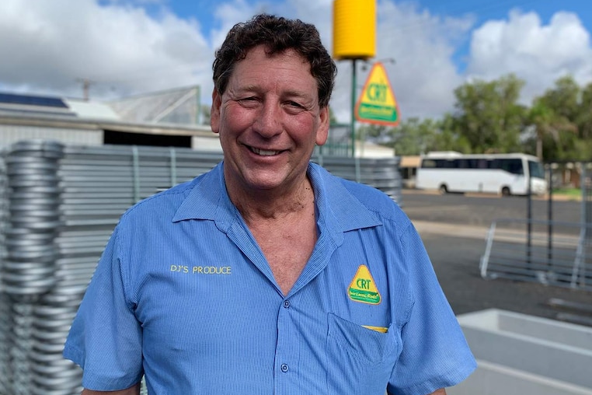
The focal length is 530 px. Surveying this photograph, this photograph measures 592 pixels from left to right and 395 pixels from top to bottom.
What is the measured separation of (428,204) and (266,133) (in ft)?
95.9

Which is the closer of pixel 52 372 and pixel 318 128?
pixel 318 128

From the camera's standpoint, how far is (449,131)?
205 feet

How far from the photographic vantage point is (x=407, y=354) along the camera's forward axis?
4.90ft

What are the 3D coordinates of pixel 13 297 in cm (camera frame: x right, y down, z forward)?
(-186, 66, 356)

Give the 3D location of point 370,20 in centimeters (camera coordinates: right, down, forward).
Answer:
(116, -277, 821)

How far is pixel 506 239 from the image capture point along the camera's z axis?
14802mm

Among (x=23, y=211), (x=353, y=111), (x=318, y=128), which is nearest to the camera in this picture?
(x=318, y=128)

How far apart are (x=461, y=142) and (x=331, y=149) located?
5191 centimetres

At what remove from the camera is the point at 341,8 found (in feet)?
26.5

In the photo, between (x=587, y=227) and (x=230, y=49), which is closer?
(x=230, y=49)

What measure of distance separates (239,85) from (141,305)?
25.4 inches

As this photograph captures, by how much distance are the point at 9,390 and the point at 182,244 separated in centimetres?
379

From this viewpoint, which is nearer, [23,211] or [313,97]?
[313,97]

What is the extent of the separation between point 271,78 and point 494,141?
5874 cm

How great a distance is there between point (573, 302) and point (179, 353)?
25.8 feet

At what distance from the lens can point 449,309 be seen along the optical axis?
1.53m

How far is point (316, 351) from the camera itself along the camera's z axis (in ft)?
4.54

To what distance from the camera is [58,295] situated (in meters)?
3.42

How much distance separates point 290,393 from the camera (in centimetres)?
134

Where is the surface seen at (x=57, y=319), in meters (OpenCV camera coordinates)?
(-1.55, 0.79, 3.50)

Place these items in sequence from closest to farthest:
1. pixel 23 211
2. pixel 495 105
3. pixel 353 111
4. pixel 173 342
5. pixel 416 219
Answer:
pixel 173 342 → pixel 23 211 → pixel 353 111 → pixel 416 219 → pixel 495 105

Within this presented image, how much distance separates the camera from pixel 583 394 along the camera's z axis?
2.99 m
